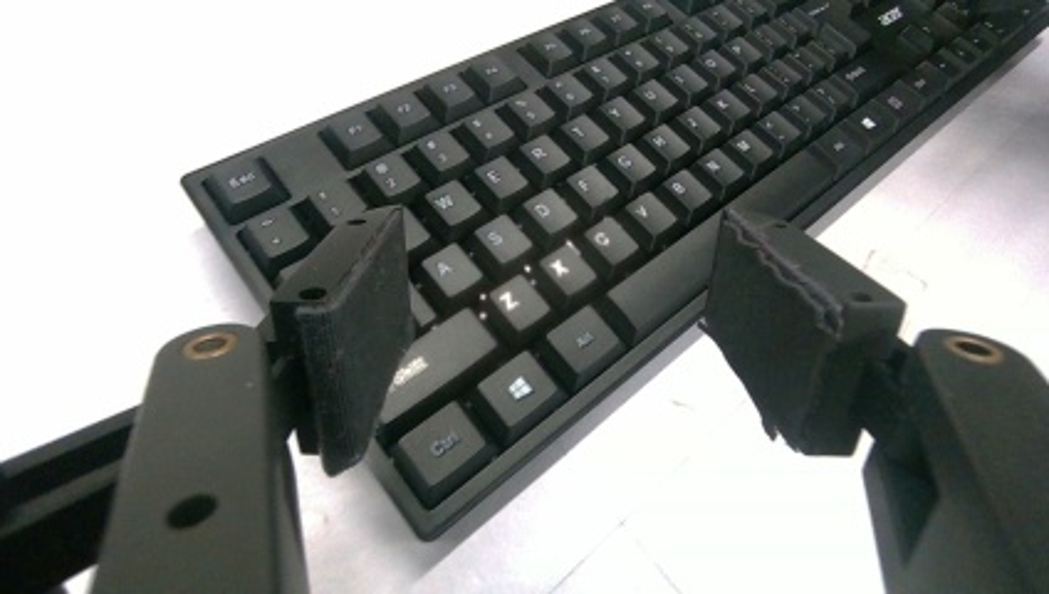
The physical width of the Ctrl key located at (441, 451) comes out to 0.019 m.
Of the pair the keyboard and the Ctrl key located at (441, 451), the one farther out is the keyboard.
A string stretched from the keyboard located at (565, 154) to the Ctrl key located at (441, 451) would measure 0.105 m.
